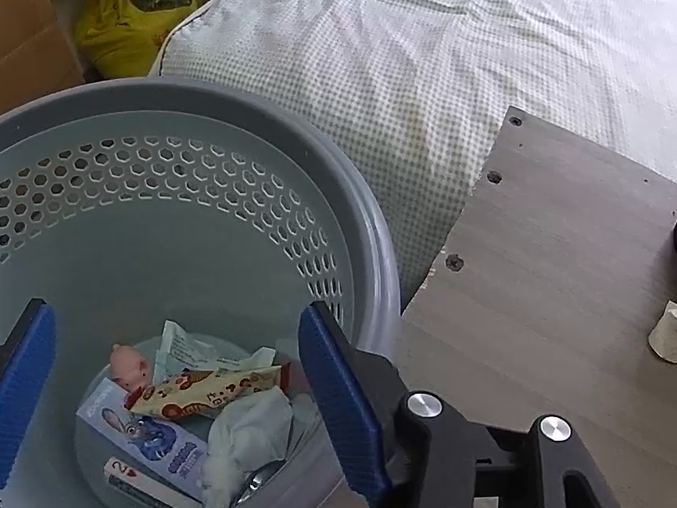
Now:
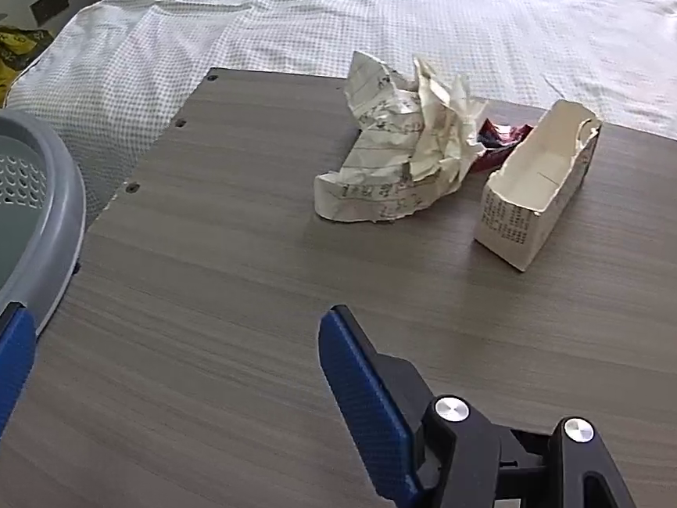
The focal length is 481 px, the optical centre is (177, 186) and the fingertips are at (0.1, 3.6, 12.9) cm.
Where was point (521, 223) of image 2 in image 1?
out of view
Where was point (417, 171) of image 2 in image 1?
out of view
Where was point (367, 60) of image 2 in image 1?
out of view
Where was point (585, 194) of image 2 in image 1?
out of view
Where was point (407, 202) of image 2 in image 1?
out of view
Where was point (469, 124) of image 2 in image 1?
out of view
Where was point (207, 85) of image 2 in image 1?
[511, 130]
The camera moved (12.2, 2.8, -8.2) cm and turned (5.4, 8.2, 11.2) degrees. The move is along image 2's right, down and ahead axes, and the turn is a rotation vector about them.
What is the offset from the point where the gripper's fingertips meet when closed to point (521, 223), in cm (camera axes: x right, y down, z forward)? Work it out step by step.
Same point in image 1: out of view, so can't triangulate
Depth by eye ≈ 15.0 cm
Right of the camera ≈ 13.2 cm
Down from the camera ≈ 1.4 cm
From the fingertips = (right, down, depth) - fingertips = (13.2, 1.4, 15.0) - (0.1, 3.6, 12.9) = (13.1, -2.2, 2.1) cm
Is that point where the fingertips would close? no
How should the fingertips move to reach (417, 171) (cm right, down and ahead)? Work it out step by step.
Same point in image 1: out of view, so can't triangulate
Depth by eye ≈ 18.9 cm
Right of the camera ≈ 10.3 cm
Down from the camera ≈ -0.7 cm
From the fingertips = (right, down, depth) - fingertips = (10.3, -0.7, 18.9) - (0.1, 3.6, 12.9) = (10.2, -4.3, 6.0) cm
Is that point where the fingertips would close? no
